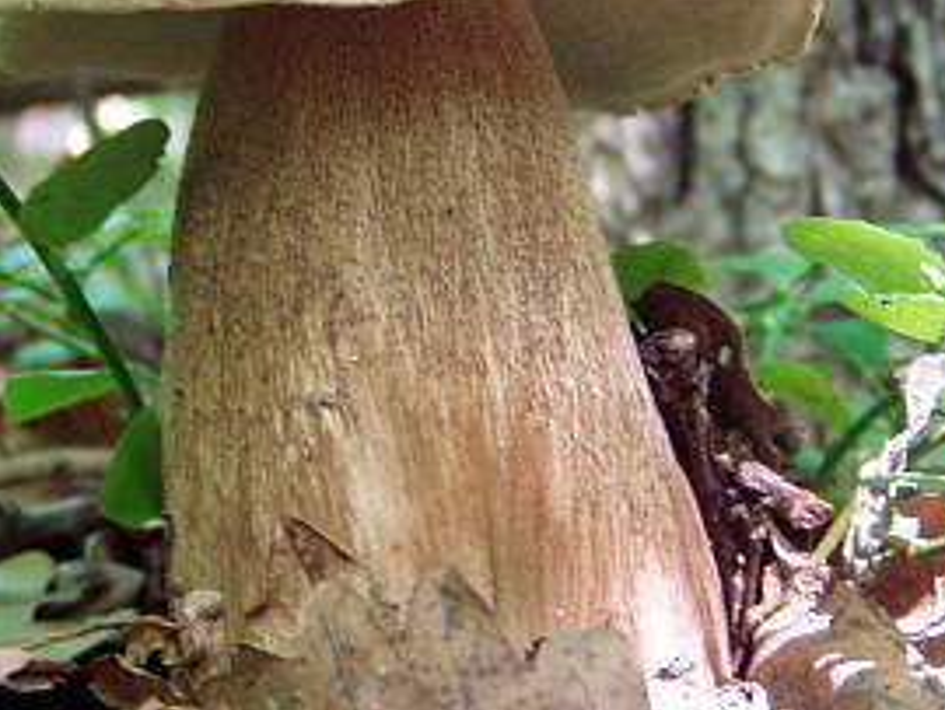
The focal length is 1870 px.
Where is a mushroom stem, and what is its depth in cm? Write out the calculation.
Position in the image: (418, 334)
Edge pixels: (264, 12), (656, 669)
Size in the image = √((656 − 264)² + (669 − 12)²) = 765 px
Real size ≈ 11.1 cm
Distance = focal length × real size / size in the image = 1870 × 11.1 / 765 = 27.1 cm
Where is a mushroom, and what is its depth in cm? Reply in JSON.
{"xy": [400, 106], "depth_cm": 27.5}
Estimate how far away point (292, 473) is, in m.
0.267
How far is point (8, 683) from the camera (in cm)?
25.4
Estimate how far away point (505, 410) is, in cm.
26.6
